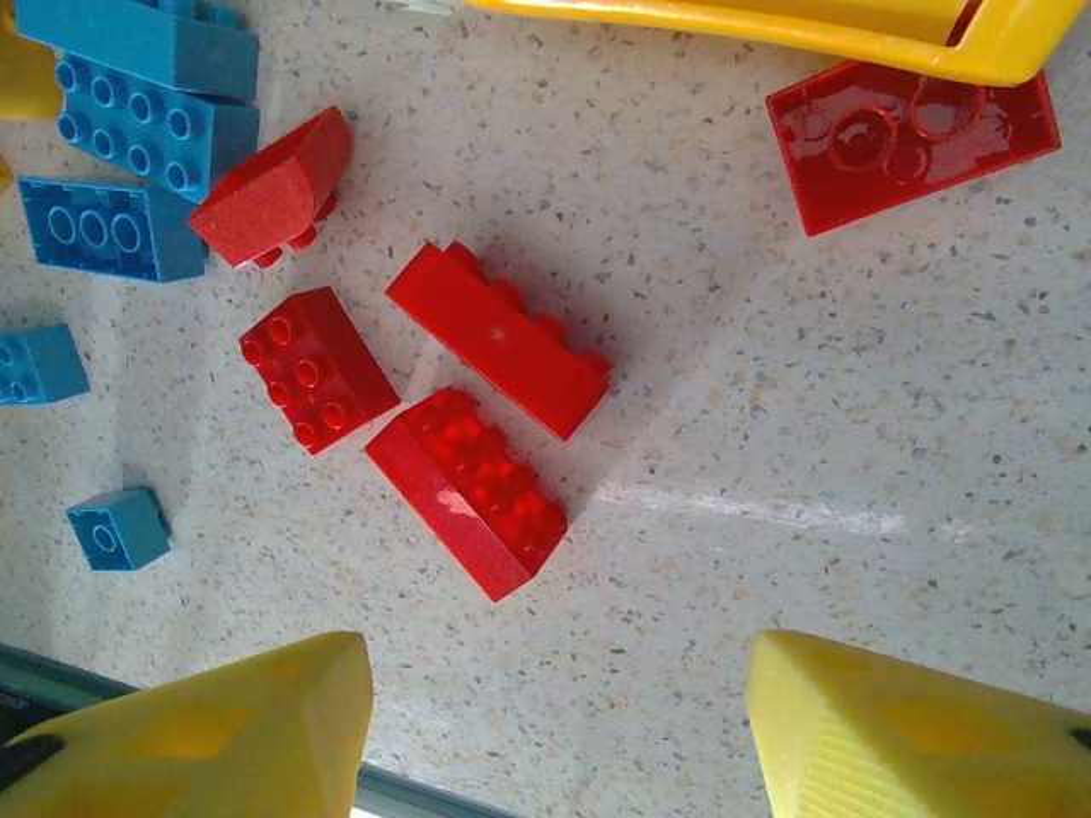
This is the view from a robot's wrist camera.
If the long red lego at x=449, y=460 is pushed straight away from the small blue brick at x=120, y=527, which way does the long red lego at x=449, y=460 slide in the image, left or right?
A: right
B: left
A: right

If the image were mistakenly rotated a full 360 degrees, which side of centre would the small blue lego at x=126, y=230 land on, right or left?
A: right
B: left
B: left

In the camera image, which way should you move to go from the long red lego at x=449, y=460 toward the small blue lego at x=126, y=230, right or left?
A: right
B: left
B: left

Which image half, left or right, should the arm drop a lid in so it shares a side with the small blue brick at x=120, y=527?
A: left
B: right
A: left

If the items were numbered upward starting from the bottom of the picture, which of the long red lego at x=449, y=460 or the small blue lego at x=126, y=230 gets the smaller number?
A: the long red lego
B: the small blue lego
A: the long red lego

